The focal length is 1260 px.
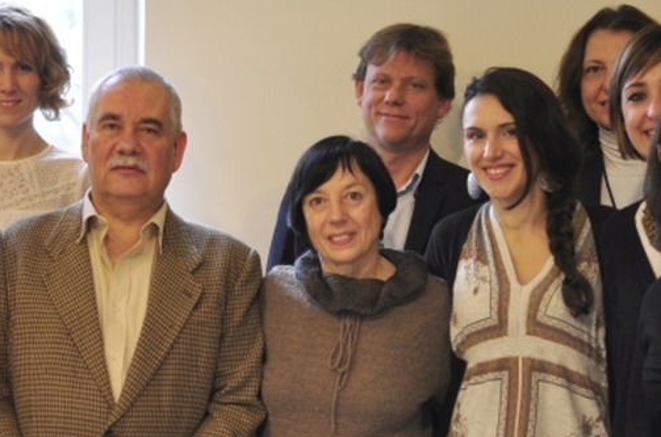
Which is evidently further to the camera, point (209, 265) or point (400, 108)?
point (400, 108)

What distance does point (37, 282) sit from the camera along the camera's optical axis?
101 inches

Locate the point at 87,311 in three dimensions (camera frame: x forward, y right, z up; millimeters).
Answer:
(2510, -486, -187)

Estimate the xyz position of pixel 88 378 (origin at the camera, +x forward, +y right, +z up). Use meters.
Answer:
(2.47, -0.47, -0.31)

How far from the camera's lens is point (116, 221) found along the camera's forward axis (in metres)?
2.63

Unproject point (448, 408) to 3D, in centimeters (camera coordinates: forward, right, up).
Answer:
(261, 24, -39)

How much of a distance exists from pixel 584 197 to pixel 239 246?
83 centimetres

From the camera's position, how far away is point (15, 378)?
8.25 ft

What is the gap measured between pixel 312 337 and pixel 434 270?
0.35m

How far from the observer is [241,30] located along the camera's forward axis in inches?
139

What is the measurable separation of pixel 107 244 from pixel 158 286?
0.54 ft

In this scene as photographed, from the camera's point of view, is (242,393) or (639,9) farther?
(639,9)

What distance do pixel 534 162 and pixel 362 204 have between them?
13.9 inches

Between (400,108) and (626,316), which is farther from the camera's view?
(400,108)

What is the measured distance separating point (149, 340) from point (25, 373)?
255 millimetres

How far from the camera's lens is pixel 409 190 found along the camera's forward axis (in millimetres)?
3085

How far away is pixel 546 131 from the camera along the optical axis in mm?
2531

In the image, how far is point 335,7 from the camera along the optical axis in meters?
3.53

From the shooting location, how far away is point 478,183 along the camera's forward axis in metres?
2.62

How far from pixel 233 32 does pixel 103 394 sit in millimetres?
1391

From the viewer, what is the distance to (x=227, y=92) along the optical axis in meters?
3.54
